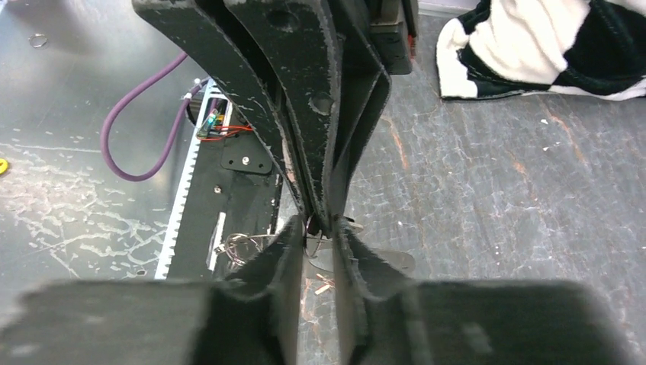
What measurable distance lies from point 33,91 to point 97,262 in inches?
10.73

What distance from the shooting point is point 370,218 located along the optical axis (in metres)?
0.43

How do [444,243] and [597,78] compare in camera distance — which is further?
[597,78]

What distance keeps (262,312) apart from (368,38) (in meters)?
0.09

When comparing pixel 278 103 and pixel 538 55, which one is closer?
pixel 278 103

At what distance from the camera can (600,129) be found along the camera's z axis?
1.654 ft

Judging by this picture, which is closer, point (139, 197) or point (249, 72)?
point (249, 72)

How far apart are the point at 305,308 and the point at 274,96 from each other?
335 millimetres

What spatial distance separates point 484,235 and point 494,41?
0.28m

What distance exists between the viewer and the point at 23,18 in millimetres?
500

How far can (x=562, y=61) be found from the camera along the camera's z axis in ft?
1.42

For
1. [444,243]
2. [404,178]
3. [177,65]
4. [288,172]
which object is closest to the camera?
[288,172]

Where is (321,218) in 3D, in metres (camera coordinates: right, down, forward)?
(-0.001, 0.016, 0.150)

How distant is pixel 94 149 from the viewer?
0.44 m

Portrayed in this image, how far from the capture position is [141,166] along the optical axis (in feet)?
1.42

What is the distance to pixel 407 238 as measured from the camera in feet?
1.40

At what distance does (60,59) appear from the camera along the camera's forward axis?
481 mm

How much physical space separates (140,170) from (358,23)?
421 millimetres

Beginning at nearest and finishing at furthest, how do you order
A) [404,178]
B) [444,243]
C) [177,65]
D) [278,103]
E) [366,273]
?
1. [366,273]
2. [278,103]
3. [444,243]
4. [404,178]
5. [177,65]

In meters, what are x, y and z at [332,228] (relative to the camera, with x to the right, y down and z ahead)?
(0.004, 0.019, 0.140)

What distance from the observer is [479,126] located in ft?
1.61

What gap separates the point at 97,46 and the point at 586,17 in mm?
664

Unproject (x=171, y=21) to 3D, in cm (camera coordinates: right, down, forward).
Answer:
(-3.8, -4.0, 8.2)
